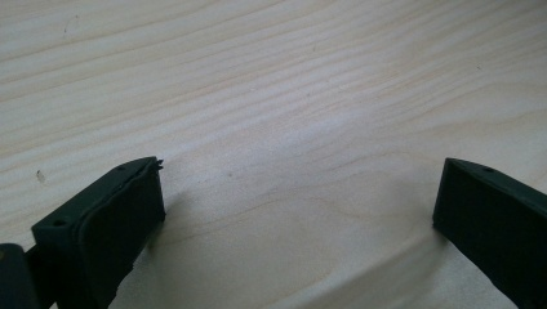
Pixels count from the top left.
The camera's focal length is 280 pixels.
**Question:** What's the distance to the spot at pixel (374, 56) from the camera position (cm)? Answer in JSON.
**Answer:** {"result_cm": 13.0}

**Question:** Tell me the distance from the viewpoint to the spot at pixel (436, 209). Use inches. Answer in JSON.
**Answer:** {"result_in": 3.7}

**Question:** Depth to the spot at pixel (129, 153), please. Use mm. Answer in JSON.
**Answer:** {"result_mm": 109}

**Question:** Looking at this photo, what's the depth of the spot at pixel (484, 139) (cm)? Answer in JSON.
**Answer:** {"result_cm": 11.0}

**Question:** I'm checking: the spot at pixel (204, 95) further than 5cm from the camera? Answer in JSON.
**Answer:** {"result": true}

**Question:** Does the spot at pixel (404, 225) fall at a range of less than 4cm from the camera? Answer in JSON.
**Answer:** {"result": false}

